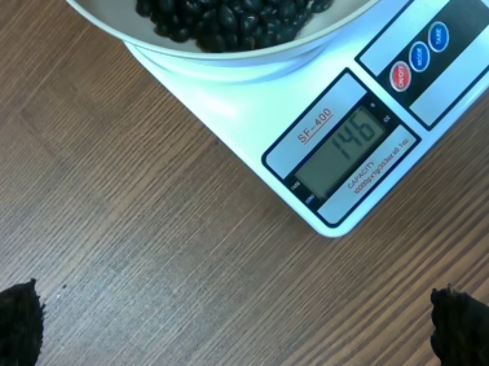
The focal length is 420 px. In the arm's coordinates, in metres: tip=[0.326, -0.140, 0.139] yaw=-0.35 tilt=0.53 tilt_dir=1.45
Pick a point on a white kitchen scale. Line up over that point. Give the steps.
White kitchen scale: at (330, 127)
Spot straight below the gripper: (280, 235)
Offset right in the image: about 0.027 m
Offset up in the image: about 0.060 m
Image right, in the arm's axes = (cos(yaw), sin(yaw)) = (cos(-0.35), sin(-0.35)) = (0.939, -0.343)
Image up, in the arm's axes = (-sin(yaw), cos(yaw)) = (0.343, 0.939)
Move = offset right * image right + offset up * image up = 0.027 * (0.939, -0.343) + 0.060 * (0.343, 0.939) = (0.046, 0.047) m
New position = tip + move = (0.326, -0.140) + (0.046, 0.047) = (0.372, -0.093) m
Length of the move = sqrt(0.046^2 + 0.047^2) = 0.066 m
Lined up before the move (within 0.02 m)? 0.066 >= 0.02, so no
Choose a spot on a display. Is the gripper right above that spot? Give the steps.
Display: at (336, 159)
Spot straight below the gripper: (280, 235)
Offset right in the image: about 0.031 m
Offset up in the image: about 0.042 m
Image right, in the arm's axes = (cos(yaw), sin(yaw)) = (cos(-0.35), sin(-0.35)) = (0.939, -0.343)
Image up, in the arm's axes = (-sin(yaw), cos(yaw)) = (0.343, 0.939)
Move = offset right * image right + offset up * image up = 0.031 * (0.939, -0.343) + 0.042 * (0.343, 0.939) = (0.044, 0.029) m
New position = tip + move = (0.326, -0.140) + (0.044, 0.029) = (0.370, -0.111) m
Length of the move = sqrt(0.044^2 + 0.029^2) = 0.053 m
Lined up (within 0.02 m)? 0.053 >= 0.02, so no
